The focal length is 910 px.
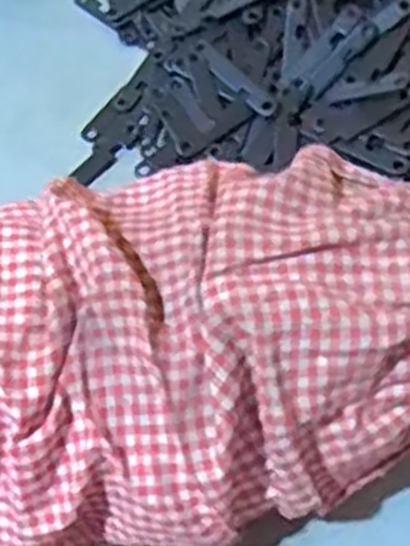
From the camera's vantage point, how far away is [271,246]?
246mm

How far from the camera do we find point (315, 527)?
0.299m

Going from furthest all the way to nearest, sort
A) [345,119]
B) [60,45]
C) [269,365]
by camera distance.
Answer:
1. [60,45]
2. [345,119]
3. [269,365]

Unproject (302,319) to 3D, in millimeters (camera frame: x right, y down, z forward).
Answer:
(24, 12, 235)

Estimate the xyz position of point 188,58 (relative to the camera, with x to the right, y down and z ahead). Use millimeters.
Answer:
(-7, -92, 388)

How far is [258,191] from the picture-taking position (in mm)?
256

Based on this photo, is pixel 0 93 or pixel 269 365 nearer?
pixel 269 365

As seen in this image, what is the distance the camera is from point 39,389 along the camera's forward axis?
247 millimetres

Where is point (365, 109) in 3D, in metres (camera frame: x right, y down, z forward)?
(0.063, -0.065, 0.370)

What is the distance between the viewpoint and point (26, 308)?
25.6 cm

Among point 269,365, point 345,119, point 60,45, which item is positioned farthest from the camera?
point 60,45

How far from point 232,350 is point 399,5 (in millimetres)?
210

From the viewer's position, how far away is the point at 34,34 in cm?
42.1

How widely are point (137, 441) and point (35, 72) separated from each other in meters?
0.212

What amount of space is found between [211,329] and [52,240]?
0.059 metres

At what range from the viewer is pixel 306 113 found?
0.374 m

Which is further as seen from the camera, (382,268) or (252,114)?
(252,114)

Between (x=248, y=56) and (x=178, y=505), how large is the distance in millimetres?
207

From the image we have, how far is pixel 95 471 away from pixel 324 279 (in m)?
0.085

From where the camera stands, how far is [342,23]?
38.8cm

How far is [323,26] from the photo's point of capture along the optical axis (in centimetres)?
38.9

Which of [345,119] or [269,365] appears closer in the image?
[269,365]
